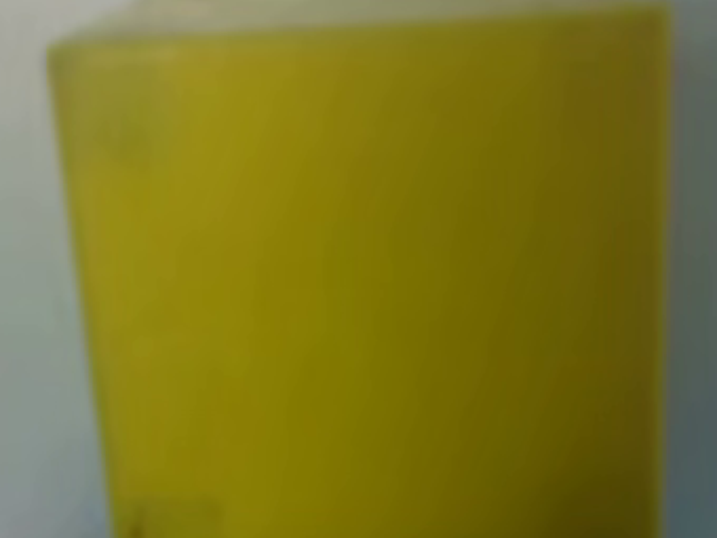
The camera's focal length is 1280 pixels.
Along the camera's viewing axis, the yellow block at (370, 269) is 0.088 metres out.
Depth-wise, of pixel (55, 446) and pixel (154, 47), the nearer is pixel (154, 47).
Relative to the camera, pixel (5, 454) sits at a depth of 0.131 metres.
